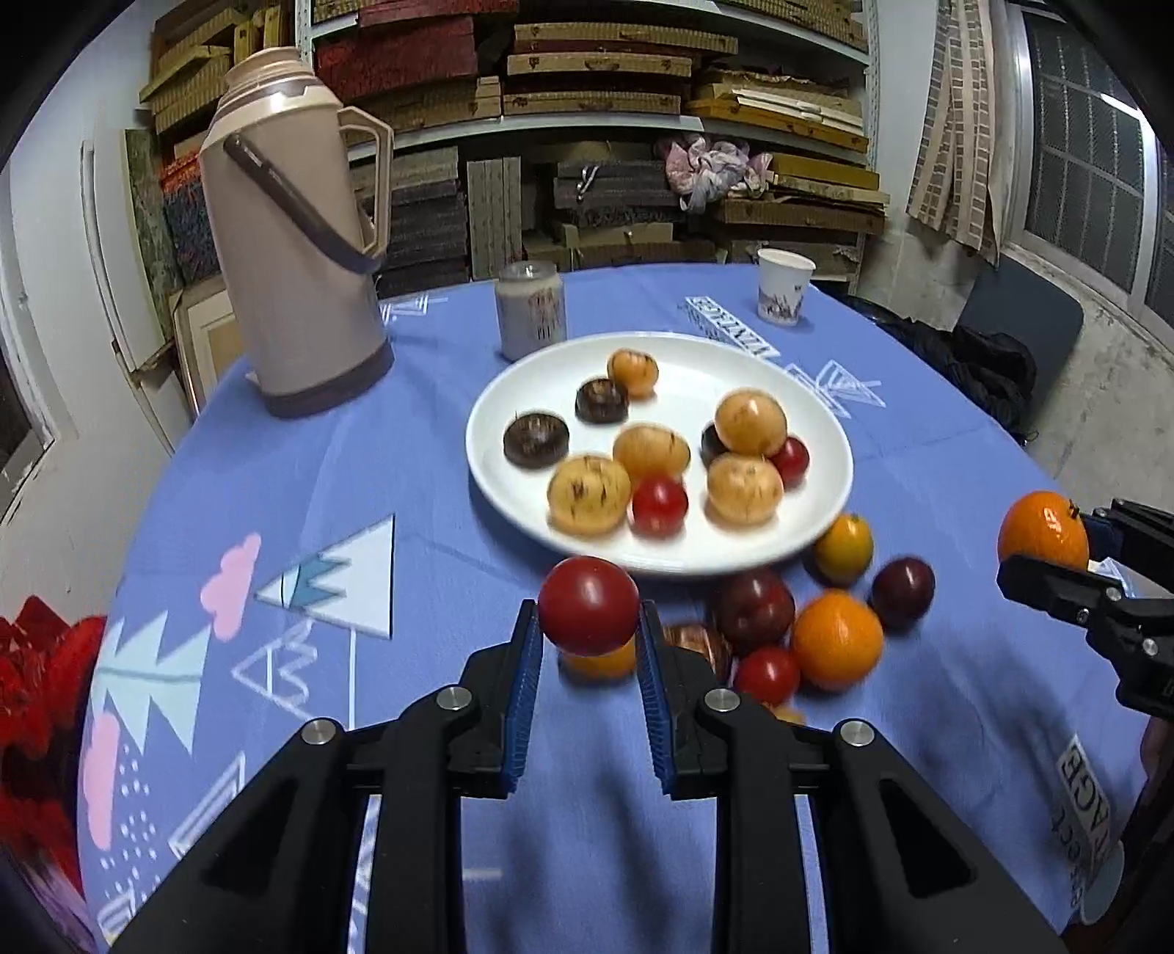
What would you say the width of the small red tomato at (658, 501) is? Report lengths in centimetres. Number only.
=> 3.1
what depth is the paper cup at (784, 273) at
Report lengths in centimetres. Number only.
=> 44.6
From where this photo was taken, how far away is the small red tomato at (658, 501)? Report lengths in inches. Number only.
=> 9.4
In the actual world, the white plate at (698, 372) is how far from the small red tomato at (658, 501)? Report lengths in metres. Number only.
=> 0.184
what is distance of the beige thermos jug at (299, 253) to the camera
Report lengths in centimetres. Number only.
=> 28.5
